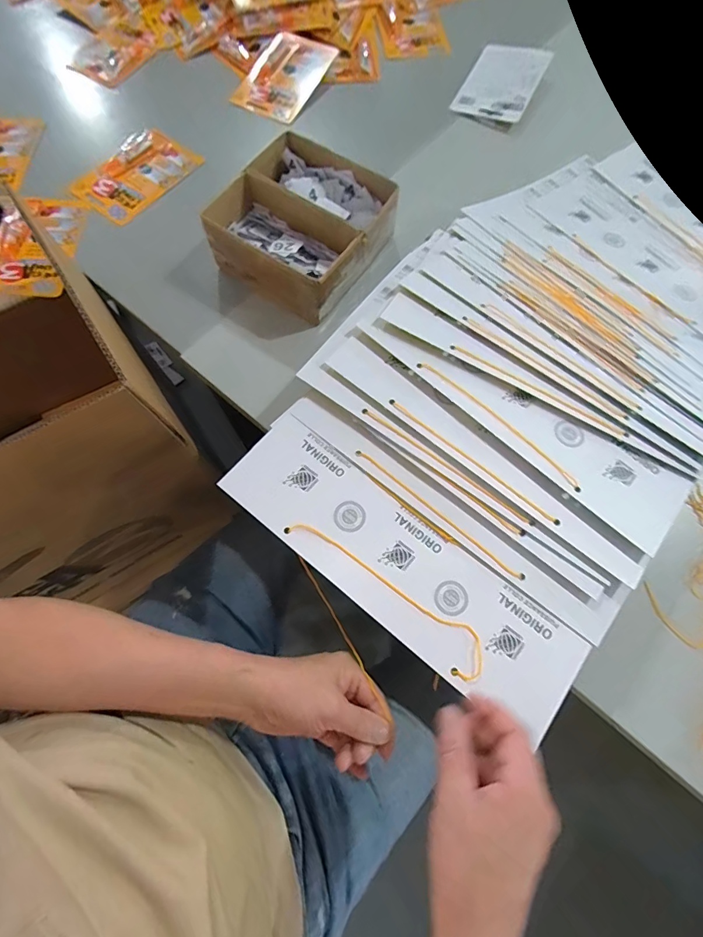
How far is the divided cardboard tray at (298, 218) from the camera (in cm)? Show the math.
Edges: (232, 181), (370, 265)
Physical size: about 19.9 cm
Apparent size = sqrt((370 - 232)^2 + (265 - 181)^2) = 162 px
Focal length: about 420 px
Depth = focal length * physical size / apparent size = 420 * 19.9 / 162 = 51.6 cm
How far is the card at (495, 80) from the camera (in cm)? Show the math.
Edges: (450, 110), (553, 53)
Physical size: about 17.8 cm
Apparent size = sqrt((553 - 450)^2 + (110 - 53)^2) = 118 px
Depth = focal length * physical size / apparent size = 420 * 17.8 / 118 = 63.4 cm
